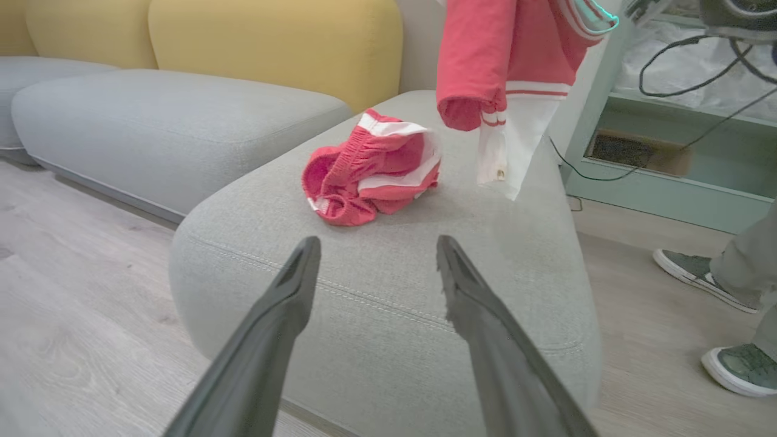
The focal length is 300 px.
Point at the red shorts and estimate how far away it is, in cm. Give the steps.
Location: (370, 173)
Edges: (317, 214), (426, 128)
Size in the image = sqrt((426 - 317)^2 + (214 - 128)^2) = 139 px
Physical size: about 16.2 cm
Distance from the camera = focal length * physical size / size in the image = 300 * 16.2 / 139 = 35.0 cm
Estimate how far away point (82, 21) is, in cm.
146.9
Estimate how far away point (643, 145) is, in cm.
117.6
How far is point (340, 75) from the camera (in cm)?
107.6
